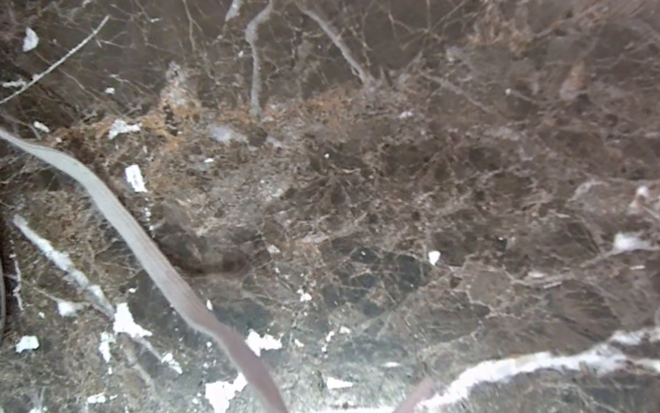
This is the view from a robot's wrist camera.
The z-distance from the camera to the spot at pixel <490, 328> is 19.1 centimeters.
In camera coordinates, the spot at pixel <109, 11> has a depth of 20.1 centimeters.
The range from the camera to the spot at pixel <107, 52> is 20.3 centimeters.
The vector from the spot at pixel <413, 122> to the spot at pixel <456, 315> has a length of 6.9 centimeters.
